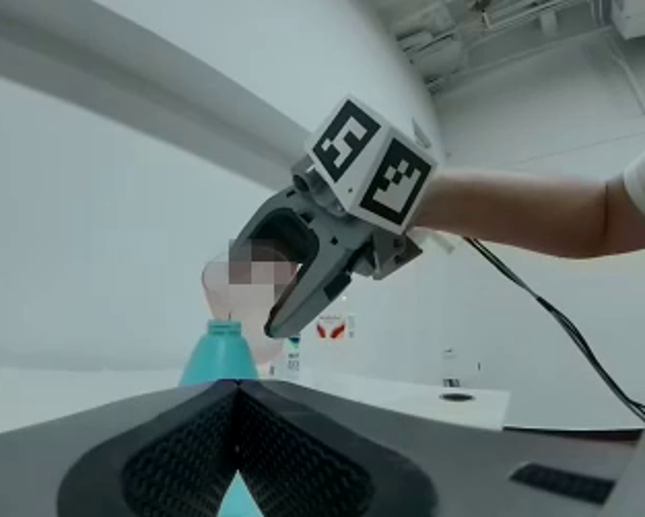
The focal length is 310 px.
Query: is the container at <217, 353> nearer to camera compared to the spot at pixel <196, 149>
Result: Yes.
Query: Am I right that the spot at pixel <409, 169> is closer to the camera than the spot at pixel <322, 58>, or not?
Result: Yes.
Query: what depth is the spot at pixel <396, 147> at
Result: About 0.205 m.
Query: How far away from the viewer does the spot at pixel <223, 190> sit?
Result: About 0.855 m.
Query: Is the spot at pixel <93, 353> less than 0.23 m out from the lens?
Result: No.
